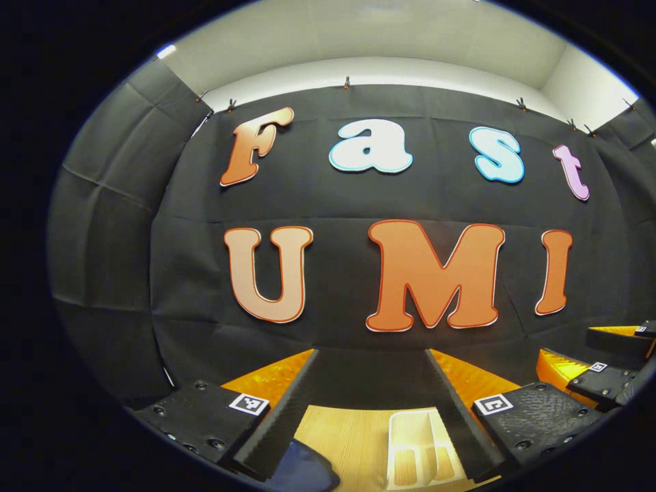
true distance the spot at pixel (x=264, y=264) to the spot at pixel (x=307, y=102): 67 centimetres
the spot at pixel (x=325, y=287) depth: 57 centimetres
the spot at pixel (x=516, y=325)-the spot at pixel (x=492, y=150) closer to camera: the spot at pixel (x=516, y=325)
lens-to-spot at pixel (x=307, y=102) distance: 65 centimetres
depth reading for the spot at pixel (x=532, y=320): 39 centimetres
